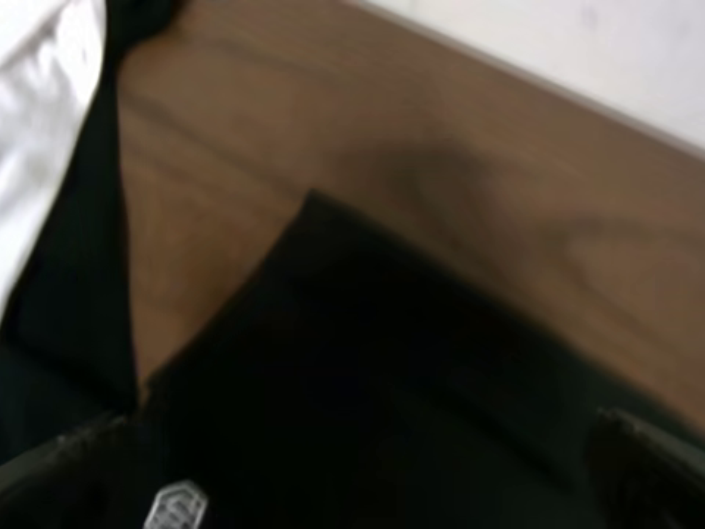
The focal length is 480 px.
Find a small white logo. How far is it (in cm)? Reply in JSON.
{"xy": [179, 504], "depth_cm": 15.7}
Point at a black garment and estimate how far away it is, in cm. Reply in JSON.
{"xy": [56, 376], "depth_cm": 16.2}
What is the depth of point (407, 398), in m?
0.197
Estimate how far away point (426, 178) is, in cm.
24.0
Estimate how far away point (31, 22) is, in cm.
19.0
